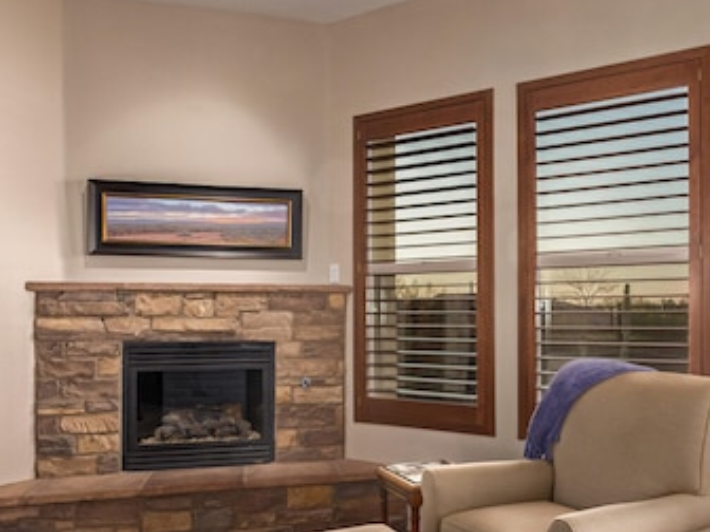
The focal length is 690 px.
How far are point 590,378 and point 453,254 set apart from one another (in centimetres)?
124

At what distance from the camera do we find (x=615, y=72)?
334 cm

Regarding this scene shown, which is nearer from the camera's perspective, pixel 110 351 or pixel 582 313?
pixel 582 313

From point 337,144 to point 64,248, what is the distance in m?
1.70

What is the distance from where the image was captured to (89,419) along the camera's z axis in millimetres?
3971

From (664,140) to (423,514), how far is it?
6.72ft

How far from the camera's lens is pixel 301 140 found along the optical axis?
4.41 meters

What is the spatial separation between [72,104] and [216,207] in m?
0.97

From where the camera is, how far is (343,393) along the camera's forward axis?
4.25m

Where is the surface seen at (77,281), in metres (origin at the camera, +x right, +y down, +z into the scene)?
(-1.55, 0.10, 4.05)

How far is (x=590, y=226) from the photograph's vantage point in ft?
11.1

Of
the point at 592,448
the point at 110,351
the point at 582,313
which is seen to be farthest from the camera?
the point at 110,351

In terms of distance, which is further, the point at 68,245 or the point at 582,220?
the point at 68,245

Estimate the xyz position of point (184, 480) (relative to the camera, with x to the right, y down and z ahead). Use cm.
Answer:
(-92, 117, 379)

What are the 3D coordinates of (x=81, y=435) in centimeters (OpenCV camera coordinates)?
(-151, 96, 396)

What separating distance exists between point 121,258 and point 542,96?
252cm

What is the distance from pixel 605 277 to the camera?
10.9 ft

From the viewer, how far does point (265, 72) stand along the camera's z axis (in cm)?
441

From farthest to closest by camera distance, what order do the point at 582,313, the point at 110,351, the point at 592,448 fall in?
the point at 110,351 → the point at 582,313 → the point at 592,448

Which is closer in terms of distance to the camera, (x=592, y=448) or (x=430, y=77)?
(x=592, y=448)

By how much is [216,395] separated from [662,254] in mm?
2639

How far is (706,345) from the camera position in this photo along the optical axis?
2.99 meters

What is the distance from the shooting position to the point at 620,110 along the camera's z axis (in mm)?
3329
